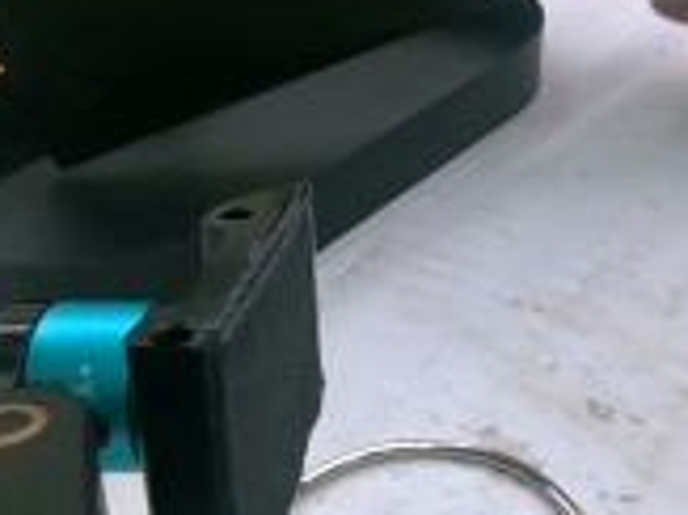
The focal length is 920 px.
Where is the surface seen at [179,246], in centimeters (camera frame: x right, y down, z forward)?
(-4.7, -0.3, 27.7)

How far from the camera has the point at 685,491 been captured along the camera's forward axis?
0.222 m

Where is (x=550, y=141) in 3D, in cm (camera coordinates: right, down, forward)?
(8.6, -4.8, 37.3)

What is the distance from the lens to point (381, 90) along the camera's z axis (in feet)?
1.383

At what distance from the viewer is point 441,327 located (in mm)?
281

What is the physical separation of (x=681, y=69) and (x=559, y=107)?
0.246 feet

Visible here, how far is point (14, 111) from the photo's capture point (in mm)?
386

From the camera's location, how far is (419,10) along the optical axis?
37.3 centimetres

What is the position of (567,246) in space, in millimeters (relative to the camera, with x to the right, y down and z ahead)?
(78, -4, 311)

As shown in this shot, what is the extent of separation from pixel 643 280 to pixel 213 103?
0.595 feet

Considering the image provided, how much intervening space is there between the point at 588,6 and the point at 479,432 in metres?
0.329

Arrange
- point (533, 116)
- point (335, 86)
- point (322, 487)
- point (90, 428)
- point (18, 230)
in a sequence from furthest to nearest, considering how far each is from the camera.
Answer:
point (335, 86), point (533, 116), point (18, 230), point (322, 487), point (90, 428)

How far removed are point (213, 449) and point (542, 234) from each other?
0.254 metres

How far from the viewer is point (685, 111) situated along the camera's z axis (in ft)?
1.268

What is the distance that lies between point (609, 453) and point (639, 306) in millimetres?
65

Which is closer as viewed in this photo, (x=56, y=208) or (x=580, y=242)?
(x=580, y=242)

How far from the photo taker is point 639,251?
0.306 meters

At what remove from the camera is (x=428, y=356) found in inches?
10.67

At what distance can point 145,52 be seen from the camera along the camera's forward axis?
34.9 centimetres

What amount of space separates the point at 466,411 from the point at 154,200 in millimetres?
158

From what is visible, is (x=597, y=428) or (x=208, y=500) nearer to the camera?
(x=208, y=500)

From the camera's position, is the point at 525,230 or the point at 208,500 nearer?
the point at 208,500

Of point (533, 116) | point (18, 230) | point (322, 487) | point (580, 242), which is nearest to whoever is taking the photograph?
point (322, 487)
